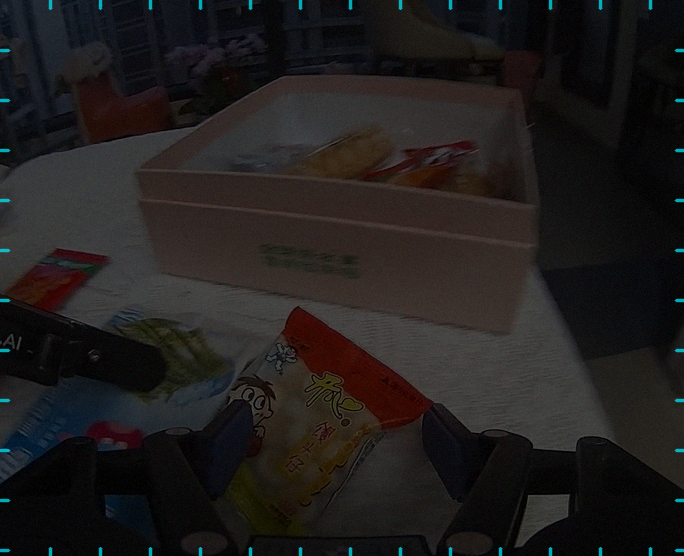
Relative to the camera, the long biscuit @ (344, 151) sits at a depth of 30 centimetres.
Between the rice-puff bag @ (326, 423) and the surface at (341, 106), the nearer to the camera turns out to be the rice-puff bag @ (326, 423).
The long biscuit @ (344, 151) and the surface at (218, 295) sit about 14 centimetres from each other.
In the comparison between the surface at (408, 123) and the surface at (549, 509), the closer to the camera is the surface at (549, 509).
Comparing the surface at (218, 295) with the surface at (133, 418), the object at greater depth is the surface at (218, 295).
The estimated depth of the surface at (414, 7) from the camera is 140 centimetres.
